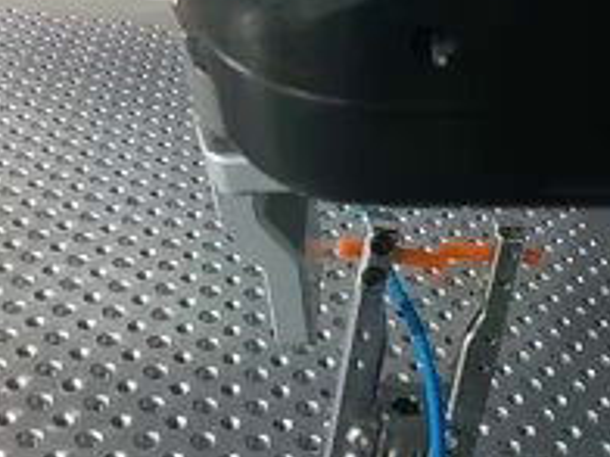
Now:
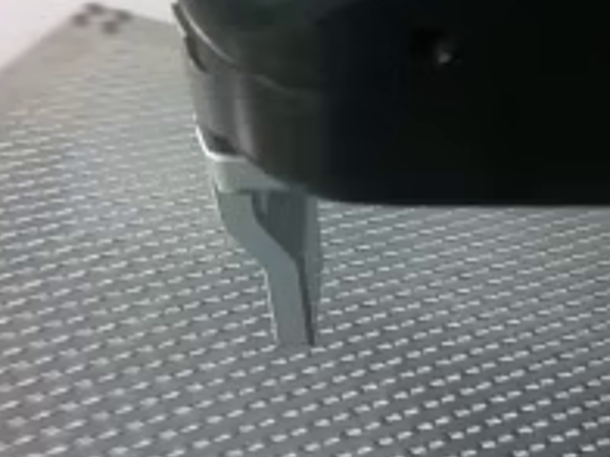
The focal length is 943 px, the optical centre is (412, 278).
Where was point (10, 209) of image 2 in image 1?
out of view
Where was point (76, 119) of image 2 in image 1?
out of view
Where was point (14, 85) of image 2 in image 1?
out of view
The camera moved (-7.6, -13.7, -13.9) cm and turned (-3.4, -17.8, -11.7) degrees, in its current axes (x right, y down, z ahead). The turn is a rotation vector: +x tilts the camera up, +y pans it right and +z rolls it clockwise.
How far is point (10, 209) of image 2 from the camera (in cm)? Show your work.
Same point in image 1: out of view, so can't triangulate
Estimated depth ≈ 67.8 cm
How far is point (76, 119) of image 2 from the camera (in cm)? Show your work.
Same point in image 1: out of view, so can't triangulate
Estimated depth ≈ 78.3 cm
